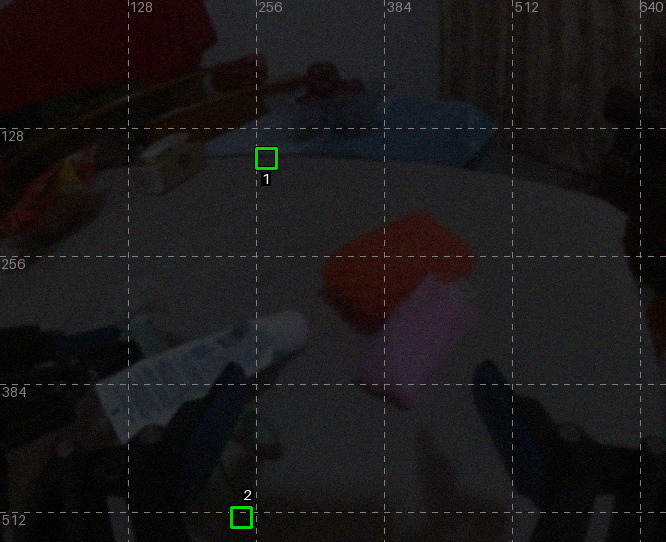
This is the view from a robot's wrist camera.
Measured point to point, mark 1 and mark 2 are 54.4 cm apart.
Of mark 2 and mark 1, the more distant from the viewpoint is mark 1.
